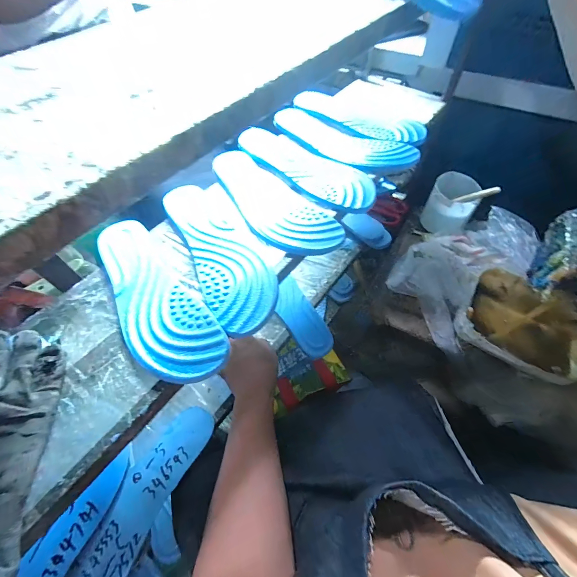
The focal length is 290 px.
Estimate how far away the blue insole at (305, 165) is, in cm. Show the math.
Opposite edges: (237, 139), (373, 203)
Physical size ≈ 24.0 cm
Size in the image = √((373 - 237)² + (203 - 139)²) = 150 px
Depth = focal length × physical size / size in the image = 290 × 24.0 / 150 = 46.4 cm
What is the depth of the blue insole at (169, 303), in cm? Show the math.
Opposite edges: (103, 230), (202, 380)
Physical size ≈ 21.0 cm
Size in the image = √((202 - 103)² + (380 - 230)²) = 180 px
Depth = focal length × physical size / size in the image = 290 × 21.0 / 180 = 33.8 cm
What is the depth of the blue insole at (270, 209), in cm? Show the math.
Opposite edges: (212, 163), (336, 248)
Physical size ≈ 22.1 cm
Size in the image = √((336 - 212)² + (248 - 163)²) = 150 px
Depth = focal length × physical size / size in the image = 290 × 22.1 / 150 = 42.7 cm
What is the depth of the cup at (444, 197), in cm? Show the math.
Opposite edges: (462, 173), (434, 234)
Physical size ≈ 14.0 cm
Size in the image = √((462 - 434)² + (234 - 173)²) = 67 px
Depth = focal length × physical size / size in the image = 290 × 14.0 / 67 = 60.6 cm
